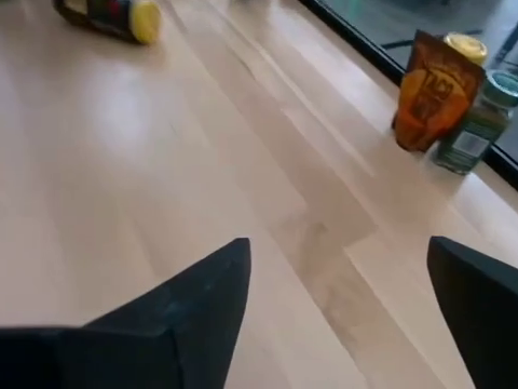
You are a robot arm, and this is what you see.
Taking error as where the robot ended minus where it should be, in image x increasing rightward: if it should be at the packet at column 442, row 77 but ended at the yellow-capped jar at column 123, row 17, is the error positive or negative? negative
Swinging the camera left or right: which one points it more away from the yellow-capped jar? right
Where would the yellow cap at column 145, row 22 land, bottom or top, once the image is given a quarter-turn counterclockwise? bottom
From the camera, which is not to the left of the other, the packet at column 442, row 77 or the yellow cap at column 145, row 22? the packet
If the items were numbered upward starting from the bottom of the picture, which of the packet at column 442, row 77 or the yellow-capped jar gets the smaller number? the packet
